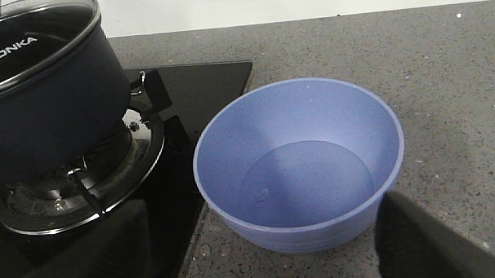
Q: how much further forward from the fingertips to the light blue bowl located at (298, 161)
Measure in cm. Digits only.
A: 21.3
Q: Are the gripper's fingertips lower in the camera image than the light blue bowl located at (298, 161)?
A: yes
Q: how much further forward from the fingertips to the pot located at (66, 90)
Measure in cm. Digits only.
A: 19.3
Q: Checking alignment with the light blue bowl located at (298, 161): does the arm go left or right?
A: right
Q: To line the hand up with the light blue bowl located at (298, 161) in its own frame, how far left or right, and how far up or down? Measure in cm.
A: right 3.2, down 8.8
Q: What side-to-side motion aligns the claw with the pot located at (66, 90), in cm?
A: left 14.6
